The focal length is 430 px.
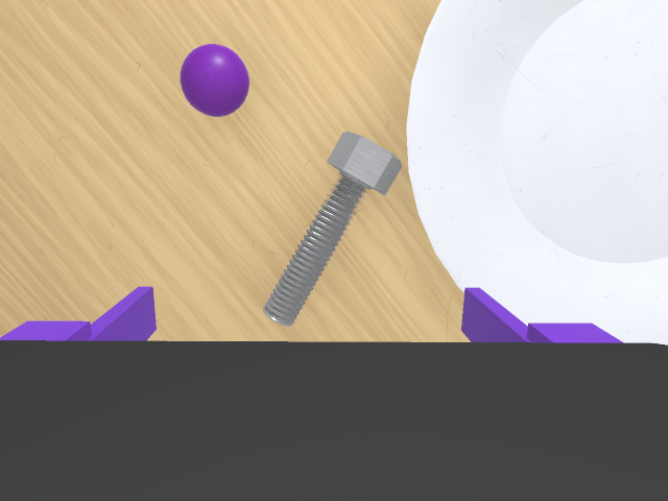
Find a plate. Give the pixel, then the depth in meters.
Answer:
(591,163), 0.243 meters

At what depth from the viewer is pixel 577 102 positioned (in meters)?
0.24

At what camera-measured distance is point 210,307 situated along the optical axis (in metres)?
0.26

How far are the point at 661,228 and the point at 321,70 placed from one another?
206 mm

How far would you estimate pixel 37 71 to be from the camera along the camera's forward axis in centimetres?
23.0

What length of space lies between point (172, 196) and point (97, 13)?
0.11 m

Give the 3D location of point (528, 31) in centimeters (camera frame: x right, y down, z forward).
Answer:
(9.9, -11.3, 22.8)

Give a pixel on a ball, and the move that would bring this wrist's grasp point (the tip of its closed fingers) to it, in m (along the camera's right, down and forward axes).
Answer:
(214, 79), offset (-0.049, -0.100, 0.062)

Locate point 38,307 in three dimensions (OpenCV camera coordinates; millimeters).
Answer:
(-183, 35, 253)

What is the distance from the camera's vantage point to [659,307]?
24.9cm

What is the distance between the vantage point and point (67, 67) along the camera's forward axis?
0.23m

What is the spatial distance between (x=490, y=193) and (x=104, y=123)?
219mm

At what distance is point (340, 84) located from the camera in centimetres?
23.6

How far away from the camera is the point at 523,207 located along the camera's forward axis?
0.806 ft

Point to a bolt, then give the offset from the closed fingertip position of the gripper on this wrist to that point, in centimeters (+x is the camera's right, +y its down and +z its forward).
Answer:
[329, 225], offset (0.6, -3.2, 8.7)

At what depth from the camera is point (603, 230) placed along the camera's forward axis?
0.817ft

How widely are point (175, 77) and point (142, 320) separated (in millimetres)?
162
